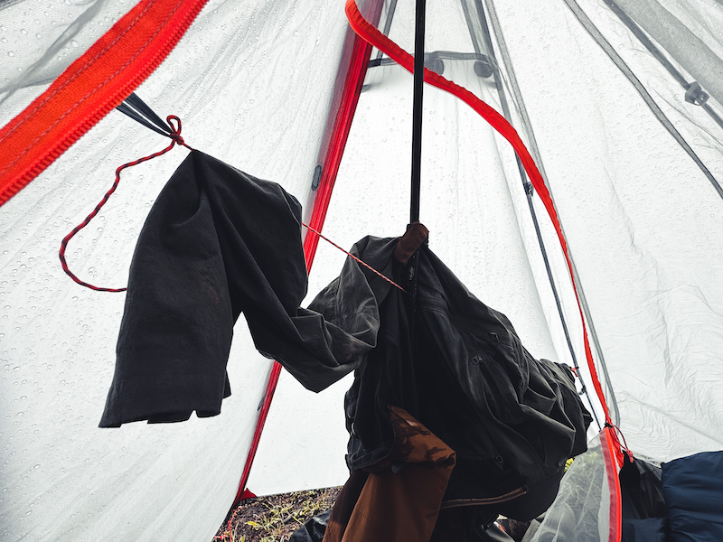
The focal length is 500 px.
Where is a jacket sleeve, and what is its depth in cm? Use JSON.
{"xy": [209, 292], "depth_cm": 56.3}
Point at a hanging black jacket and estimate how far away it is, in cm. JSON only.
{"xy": [332, 339], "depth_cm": 72.6}
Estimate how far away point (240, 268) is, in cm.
62.8
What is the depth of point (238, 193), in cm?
65.0
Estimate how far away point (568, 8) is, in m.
0.99
